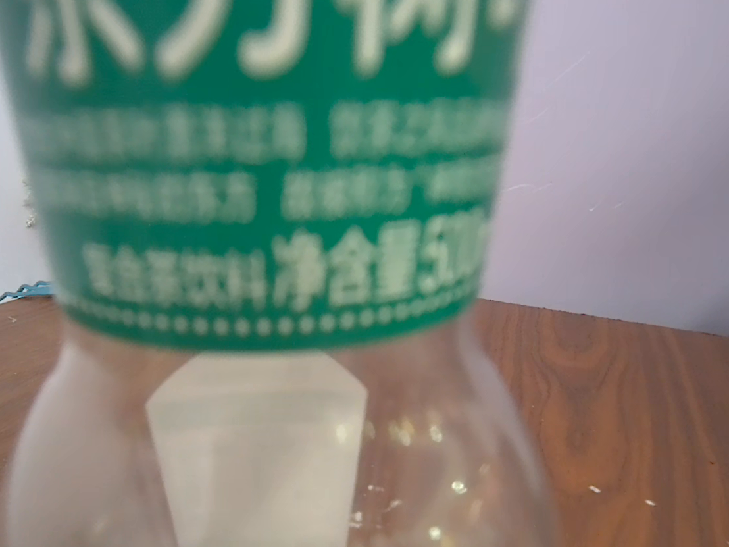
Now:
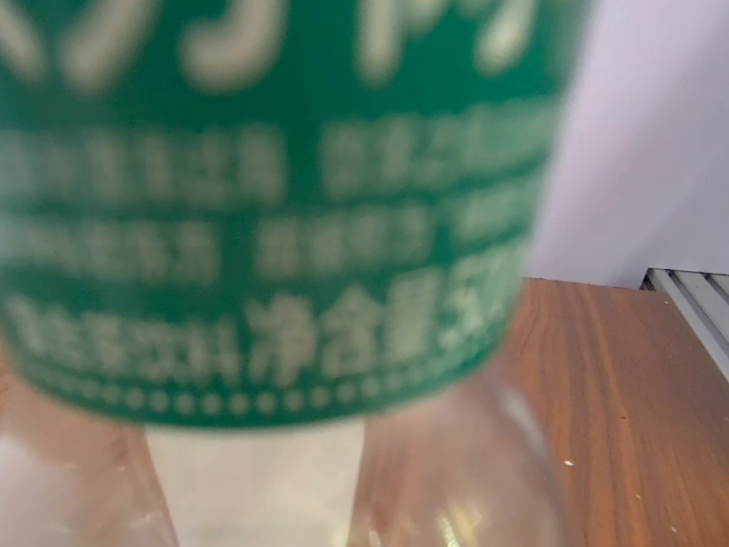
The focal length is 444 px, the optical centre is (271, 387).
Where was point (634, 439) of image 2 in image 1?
[724, 486]
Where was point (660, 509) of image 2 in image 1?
out of view
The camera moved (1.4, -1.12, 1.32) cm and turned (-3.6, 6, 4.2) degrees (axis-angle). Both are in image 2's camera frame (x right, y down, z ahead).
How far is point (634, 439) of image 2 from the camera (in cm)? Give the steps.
Same point in image 1: (724, 486)
Lens distortion: small, but non-square pixels can throw off triangulation
Depth ≈ 25.4 cm
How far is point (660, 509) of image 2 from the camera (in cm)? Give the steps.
Same point in image 1: out of view, so can't triangulate
Depth ≈ 21.2 cm
